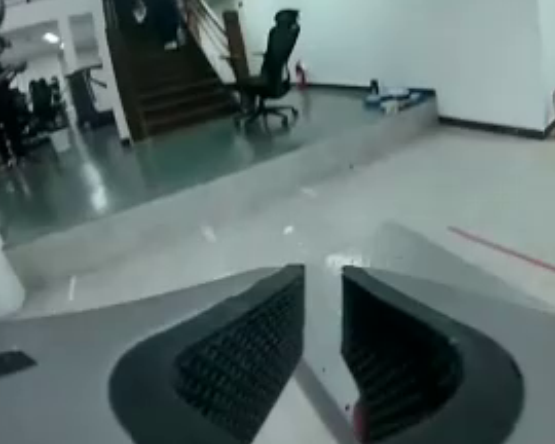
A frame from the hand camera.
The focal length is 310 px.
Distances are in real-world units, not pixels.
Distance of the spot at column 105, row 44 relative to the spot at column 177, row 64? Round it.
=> Straight line: 1.1 m.
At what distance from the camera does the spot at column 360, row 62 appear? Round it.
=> Its depth is about 3.2 m.
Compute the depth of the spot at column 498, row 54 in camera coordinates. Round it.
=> 1.8 m or so.
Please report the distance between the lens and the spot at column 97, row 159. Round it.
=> 2.9 m from the camera.
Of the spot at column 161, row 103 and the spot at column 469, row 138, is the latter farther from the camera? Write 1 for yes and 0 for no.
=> 0
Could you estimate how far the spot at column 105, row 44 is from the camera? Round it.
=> That's 2.7 m.
